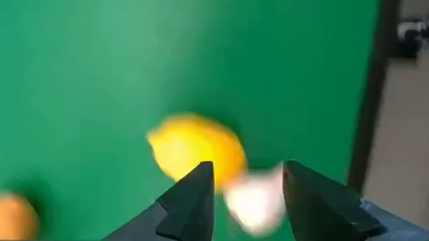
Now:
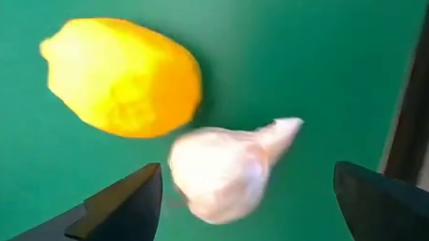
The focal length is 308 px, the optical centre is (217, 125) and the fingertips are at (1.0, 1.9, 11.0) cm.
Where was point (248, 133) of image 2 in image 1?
[267, 172]
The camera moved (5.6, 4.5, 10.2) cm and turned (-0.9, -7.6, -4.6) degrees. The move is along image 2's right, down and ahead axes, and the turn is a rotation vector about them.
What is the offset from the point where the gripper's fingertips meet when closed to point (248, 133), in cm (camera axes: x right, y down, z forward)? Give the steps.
Same point in image 1: (267, 172)
Lens distortion: small
With the camera's turn undone = (267, 172) rotated by (0.9, 7.6, 4.6) degrees = (306, 174)
Shift in x = 306 - 248 = 58 px
Pixels from centre = 306 - 217 = 89 px
Depth = (focal length * move right - pixels from centre * move ahead) / shift = (308 * 5.6 - 89 * 10.2) / 58 = (1724.8 - 907.8) / 58 = 817 / 58 = 14.1 cm
Right of the camera = (x - centre x) * depth / focal length = (248 - 217) * 14.1 / 308 = 1.4 cm
Down from the camera = (y - centre y) * depth / focal length = (133 - 125) * 14.1 / 308 = 0.4 cm
Offset = (right, down, depth) - fingertips = (1.4, 0.4, 14.1) - (1.0, 1.9, 11.0) = (0.4, -1.5, 3.1) cm
Between the fingers? no
